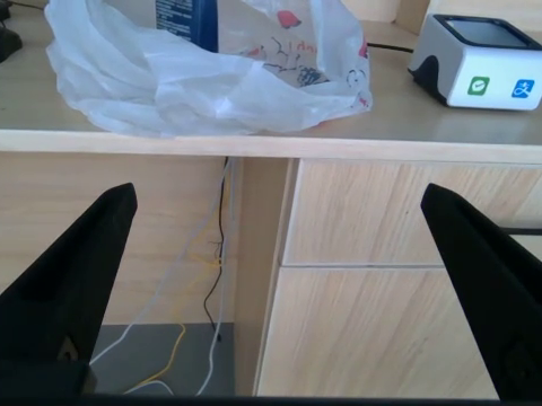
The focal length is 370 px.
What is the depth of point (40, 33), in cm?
47.9
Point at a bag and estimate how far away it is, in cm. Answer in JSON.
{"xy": [136, 99], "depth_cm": 27.5}
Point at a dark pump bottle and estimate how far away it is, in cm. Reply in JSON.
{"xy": [185, 16], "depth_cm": 30.2}
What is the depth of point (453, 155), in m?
0.294
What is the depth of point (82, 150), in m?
0.281
